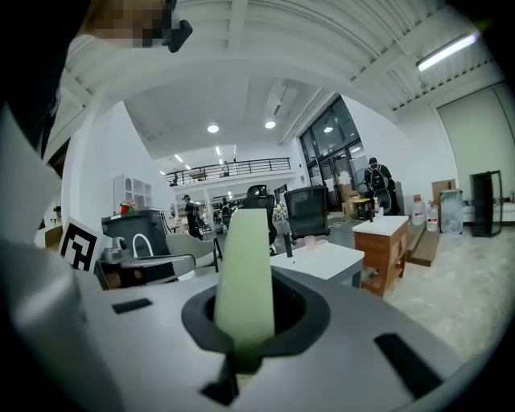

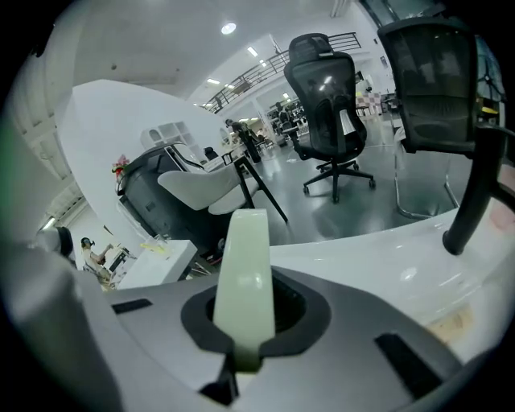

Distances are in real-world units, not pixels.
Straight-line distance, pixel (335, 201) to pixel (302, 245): 2.8 feet.
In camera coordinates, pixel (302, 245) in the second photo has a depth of 0.7 feet.
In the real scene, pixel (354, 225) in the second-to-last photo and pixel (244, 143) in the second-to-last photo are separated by 22.7 feet, point to point.
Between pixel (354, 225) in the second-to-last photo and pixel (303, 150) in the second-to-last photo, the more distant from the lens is pixel (303, 150) in the second-to-last photo.
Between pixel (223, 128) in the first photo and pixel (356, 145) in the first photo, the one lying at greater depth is pixel (223, 128) in the first photo.
